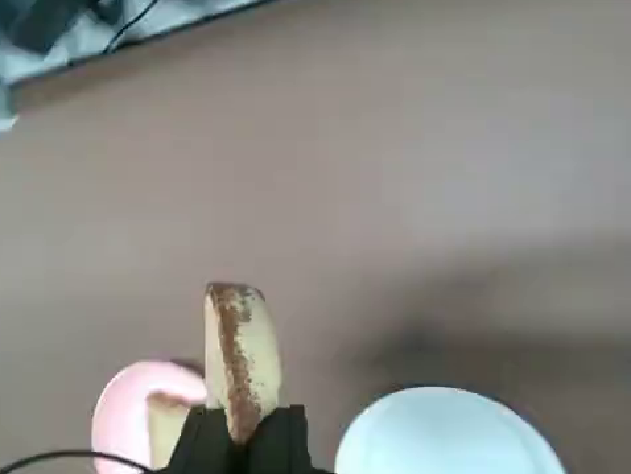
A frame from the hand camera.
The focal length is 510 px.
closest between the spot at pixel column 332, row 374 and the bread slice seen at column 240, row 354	the bread slice seen at column 240, row 354
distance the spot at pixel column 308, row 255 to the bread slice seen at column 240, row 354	0.329 m
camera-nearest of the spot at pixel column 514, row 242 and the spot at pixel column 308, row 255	the spot at pixel column 514, row 242
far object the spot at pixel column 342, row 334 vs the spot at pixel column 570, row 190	the spot at pixel column 342, row 334
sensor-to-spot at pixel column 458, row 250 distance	0.416 m
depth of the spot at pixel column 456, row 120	0.415 m
